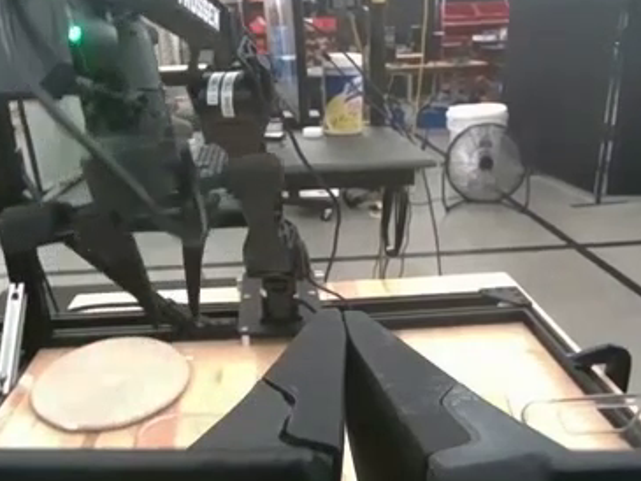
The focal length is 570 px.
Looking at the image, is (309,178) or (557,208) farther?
(557,208)

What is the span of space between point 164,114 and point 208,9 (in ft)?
0.560

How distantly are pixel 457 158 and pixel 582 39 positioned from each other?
3.902 ft

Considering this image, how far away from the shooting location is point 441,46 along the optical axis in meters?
4.586

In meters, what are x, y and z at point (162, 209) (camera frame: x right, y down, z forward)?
(-0.107, -0.021, 0.378)

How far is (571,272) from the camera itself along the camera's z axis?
2950 millimetres

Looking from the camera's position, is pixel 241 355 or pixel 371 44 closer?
pixel 241 355

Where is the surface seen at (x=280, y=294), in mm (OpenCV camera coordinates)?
(-60, 77, 825)

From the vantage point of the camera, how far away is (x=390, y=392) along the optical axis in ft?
0.239

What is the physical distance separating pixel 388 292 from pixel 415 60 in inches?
156.68

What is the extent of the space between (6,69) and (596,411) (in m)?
0.676

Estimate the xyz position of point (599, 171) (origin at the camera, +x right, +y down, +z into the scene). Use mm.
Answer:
(1870, -468, 3929)

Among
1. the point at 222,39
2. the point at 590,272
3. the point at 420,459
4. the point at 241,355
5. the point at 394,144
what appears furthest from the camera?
the point at 590,272

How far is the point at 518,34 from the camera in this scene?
14.397 feet

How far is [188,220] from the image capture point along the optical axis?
0.392 meters

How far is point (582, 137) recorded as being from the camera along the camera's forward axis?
3.998 metres

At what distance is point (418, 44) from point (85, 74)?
4543 mm

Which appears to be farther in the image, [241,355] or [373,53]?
[373,53]

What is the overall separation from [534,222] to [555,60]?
1.289 meters

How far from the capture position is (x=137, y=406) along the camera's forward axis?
0.681 m

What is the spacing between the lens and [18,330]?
75.8 centimetres

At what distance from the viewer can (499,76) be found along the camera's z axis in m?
4.667

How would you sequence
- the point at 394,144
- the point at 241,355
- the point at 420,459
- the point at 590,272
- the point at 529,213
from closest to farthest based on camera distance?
the point at 420,459, the point at 241,355, the point at 394,144, the point at 590,272, the point at 529,213
